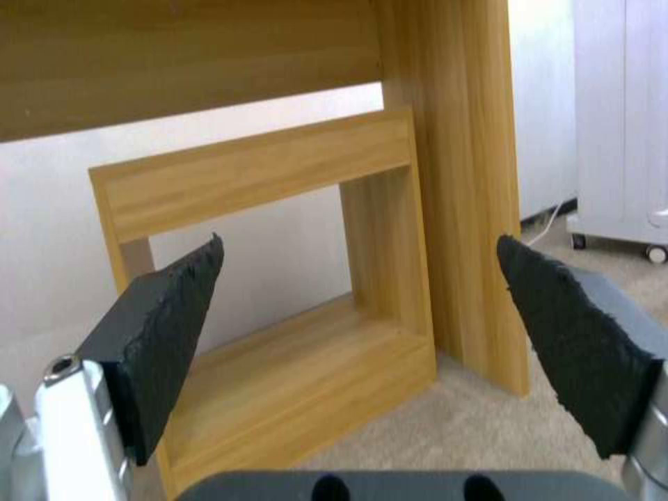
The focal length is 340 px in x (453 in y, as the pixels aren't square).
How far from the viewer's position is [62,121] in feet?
2.01

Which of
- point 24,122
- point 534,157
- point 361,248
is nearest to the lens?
point 24,122

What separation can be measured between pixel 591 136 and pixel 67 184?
5.141 ft

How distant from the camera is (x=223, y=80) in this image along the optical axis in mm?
742

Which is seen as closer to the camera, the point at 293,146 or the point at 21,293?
the point at 293,146

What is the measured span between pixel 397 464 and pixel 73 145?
37.43 inches

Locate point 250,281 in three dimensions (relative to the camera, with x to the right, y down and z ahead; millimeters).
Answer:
(-265, 77, 1073)

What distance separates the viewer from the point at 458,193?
2.383ft

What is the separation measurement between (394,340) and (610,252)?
3.157 ft

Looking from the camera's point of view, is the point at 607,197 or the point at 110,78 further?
the point at 607,197

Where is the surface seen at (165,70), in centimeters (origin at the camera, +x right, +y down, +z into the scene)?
(-34.1, -27.0, 68.4)

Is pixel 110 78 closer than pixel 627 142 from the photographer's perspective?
Yes

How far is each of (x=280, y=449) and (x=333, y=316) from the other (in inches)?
14.25

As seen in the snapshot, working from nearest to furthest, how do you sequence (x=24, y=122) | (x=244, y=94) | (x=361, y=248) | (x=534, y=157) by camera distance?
(x=24, y=122) → (x=244, y=94) → (x=361, y=248) → (x=534, y=157)

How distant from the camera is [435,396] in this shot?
0.74m

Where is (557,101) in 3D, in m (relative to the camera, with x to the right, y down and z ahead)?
(1.040, -0.515, 1.569)

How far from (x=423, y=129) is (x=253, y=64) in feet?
1.31

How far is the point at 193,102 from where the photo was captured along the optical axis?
2.380 ft

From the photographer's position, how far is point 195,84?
720 mm

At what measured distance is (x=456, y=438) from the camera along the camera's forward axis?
632mm

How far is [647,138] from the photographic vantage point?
97.9cm

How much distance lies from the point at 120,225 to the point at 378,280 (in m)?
0.60

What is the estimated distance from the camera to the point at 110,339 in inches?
3.05
